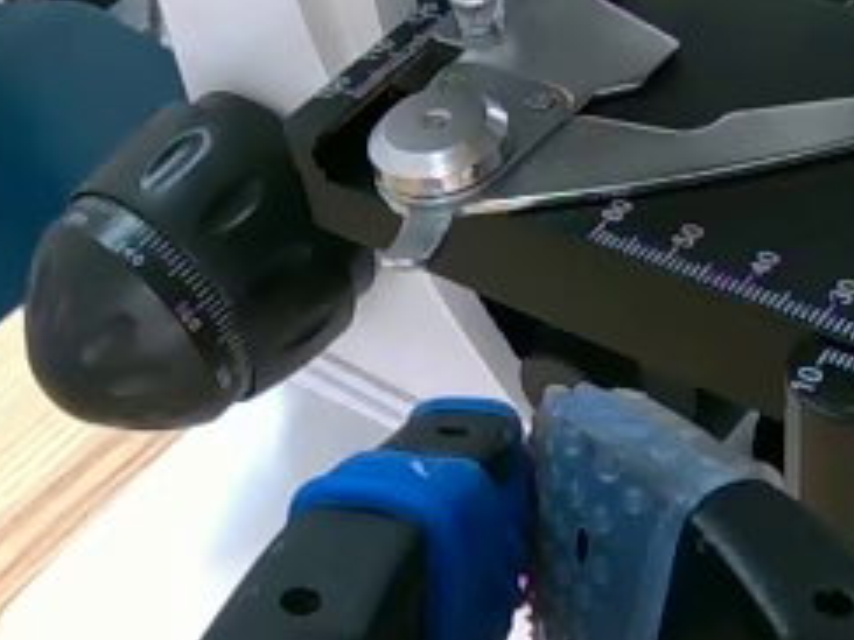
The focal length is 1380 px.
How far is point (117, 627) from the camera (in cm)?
30.3
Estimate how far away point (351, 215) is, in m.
0.189
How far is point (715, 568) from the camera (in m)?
0.100
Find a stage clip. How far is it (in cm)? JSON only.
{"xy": [747, 134], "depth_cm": 16.5}
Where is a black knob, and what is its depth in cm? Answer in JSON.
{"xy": [190, 288], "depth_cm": 23.7}
